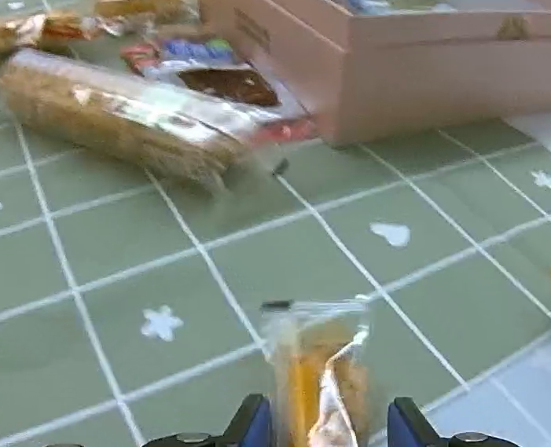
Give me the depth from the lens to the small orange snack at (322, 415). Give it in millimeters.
137 mm
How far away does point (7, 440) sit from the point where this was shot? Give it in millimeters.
159 mm
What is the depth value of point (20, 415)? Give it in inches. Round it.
7 in
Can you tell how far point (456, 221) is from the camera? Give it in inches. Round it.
10 in
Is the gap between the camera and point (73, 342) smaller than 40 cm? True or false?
true
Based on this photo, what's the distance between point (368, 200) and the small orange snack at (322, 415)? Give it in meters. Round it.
0.13 m
